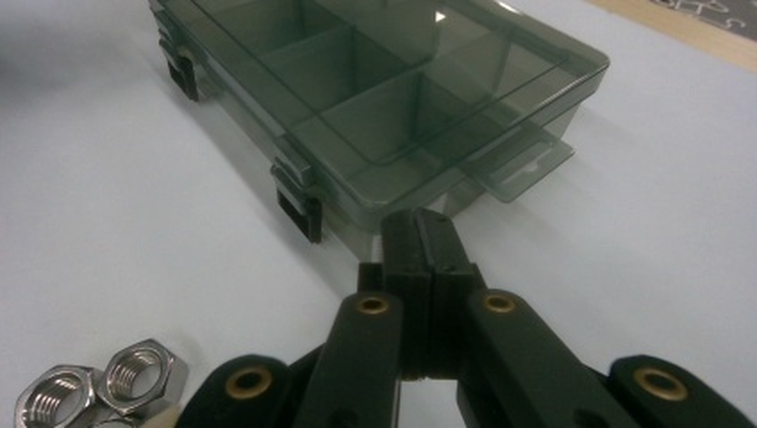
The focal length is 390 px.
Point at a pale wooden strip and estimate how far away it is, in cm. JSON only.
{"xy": [711, 40], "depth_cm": 30.5}
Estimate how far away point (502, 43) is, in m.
0.19
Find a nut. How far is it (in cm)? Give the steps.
Location: (145, 362)
Opposite edges: (111, 359), (172, 402)
Span in the image = √((172 − 111)² + (402 − 359)²) = 75 px
Real span ≈ 2.3 cm
Depth = focal length × real span ÷ span in the image = 390 × 2.3 ÷ 75 = 12.0 cm
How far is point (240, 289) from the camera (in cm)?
14.8
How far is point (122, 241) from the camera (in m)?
0.16
